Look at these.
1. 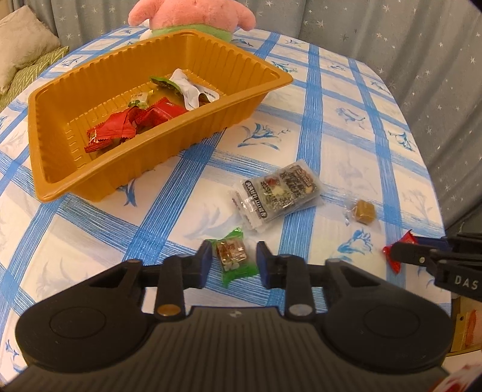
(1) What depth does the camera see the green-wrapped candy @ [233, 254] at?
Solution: About 159 millimeters
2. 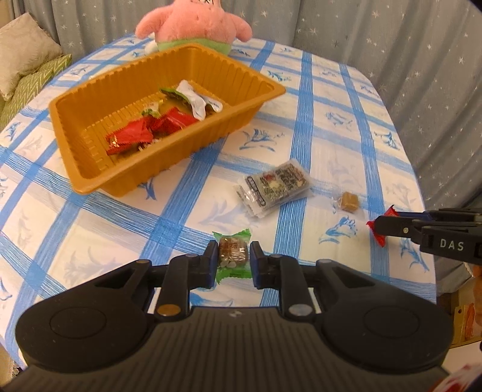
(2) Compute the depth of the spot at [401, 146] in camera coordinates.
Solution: About 339 millimeters
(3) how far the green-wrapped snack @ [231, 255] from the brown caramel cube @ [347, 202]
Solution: About 170 millimeters
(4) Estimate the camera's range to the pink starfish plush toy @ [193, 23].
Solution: About 324 millimeters
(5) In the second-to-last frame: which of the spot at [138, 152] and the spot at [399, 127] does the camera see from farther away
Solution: The spot at [399, 127]
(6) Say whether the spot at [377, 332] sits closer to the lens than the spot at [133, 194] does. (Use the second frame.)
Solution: Yep
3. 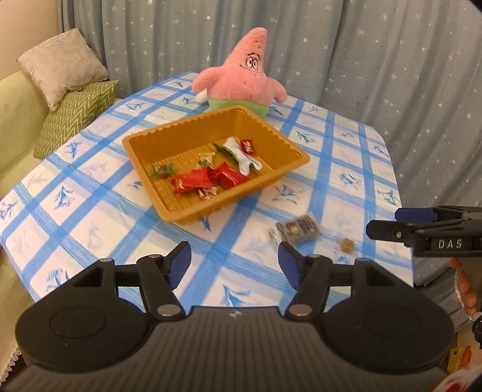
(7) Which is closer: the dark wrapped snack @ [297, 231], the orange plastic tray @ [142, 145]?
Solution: The dark wrapped snack
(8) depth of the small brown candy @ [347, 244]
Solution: About 326 millimeters
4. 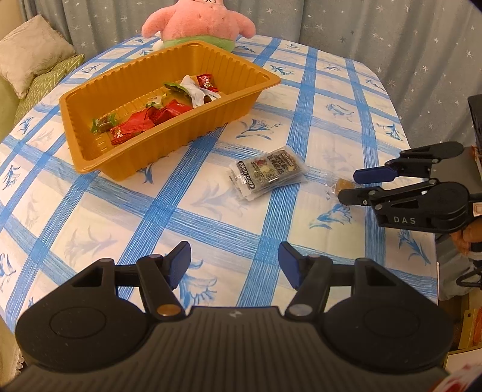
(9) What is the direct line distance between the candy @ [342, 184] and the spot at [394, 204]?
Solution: About 91 millimeters
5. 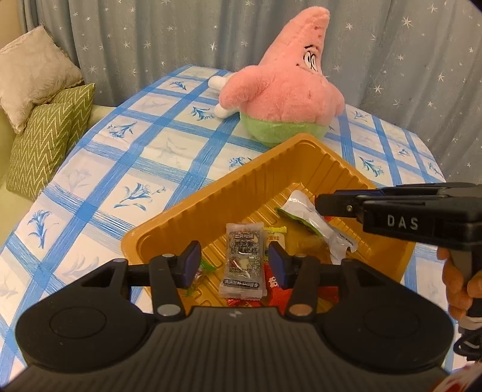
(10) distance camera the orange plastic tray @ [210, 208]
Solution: About 226 millimeters
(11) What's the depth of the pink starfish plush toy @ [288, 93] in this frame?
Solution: About 283 millimeters
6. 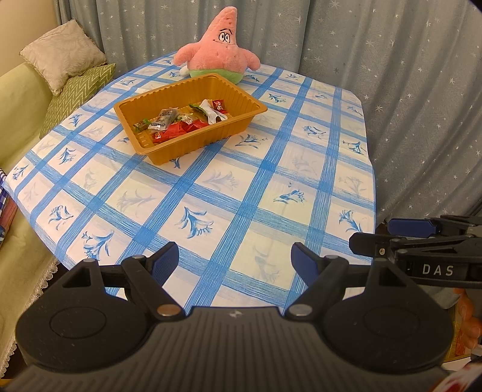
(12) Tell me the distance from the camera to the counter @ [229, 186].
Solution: About 384 millimeters
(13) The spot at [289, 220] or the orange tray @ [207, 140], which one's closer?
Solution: The spot at [289, 220]
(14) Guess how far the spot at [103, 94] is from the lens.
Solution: About 572 millimeters
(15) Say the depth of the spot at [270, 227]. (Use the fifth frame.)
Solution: About 269 millimeters
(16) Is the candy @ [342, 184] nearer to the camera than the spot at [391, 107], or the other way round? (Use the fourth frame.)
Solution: The candy @ [342, 184]
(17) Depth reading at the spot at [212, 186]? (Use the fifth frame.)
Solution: About 225 millimeters
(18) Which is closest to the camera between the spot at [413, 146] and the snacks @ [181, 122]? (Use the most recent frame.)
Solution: The snacks @ [181, 122]
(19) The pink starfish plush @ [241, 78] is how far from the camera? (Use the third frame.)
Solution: About 469 millimeters
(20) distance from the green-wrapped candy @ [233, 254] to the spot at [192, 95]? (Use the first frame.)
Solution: About 187 millimeters
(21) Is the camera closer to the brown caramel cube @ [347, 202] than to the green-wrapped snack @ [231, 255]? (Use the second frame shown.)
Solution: Nope
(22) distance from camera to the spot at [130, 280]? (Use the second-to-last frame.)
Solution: About 85 millimeters
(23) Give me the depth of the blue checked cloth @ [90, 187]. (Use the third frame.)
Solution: About 355 millimeters
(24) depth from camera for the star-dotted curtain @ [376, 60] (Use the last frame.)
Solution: About 605 millimeters
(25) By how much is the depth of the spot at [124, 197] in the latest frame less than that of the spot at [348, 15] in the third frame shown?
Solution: 160 millimeters
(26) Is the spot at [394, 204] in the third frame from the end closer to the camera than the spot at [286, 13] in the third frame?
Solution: Yep
